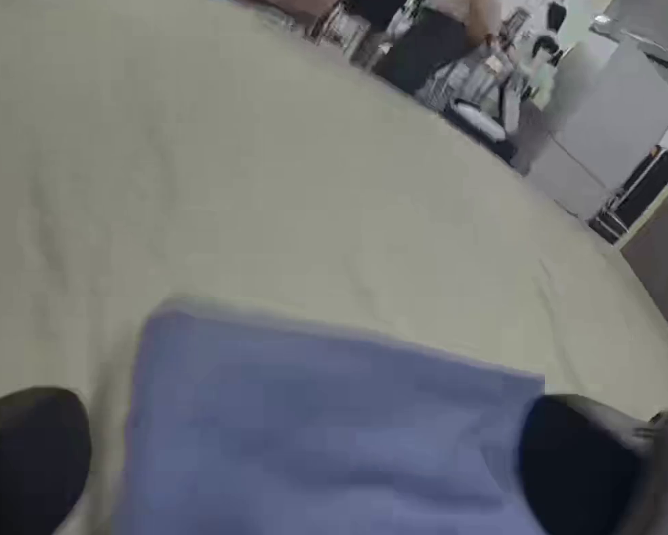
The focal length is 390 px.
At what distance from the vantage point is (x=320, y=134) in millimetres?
435

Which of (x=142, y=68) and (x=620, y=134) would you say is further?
(x=620, y=134)

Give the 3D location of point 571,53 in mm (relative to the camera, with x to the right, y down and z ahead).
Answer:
(2494, -2072, 3073)

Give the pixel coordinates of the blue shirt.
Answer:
(325, 477)

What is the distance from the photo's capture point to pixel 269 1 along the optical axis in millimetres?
943

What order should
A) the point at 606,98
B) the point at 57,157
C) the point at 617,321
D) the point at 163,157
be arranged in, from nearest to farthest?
the point at 57,157 → the point at 163,157 → the point at 617,321 → the point at 606,98

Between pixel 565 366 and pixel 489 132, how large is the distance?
9.576 ft

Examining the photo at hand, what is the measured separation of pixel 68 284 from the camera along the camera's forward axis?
15.8 cm

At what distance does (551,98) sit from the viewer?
3.191 meters

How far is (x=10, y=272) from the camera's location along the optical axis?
0.461 feet

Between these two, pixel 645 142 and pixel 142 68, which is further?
pixel 645 142

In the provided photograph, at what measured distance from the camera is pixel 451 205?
1.663 ft

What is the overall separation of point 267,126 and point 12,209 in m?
0.273

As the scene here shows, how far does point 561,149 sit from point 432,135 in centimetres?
301.6

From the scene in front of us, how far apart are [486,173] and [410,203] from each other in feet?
1.469

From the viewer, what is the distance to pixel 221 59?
45.1 centimetres

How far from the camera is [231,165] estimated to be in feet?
0.983

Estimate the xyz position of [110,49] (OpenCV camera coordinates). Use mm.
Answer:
(-240, -228, 322)
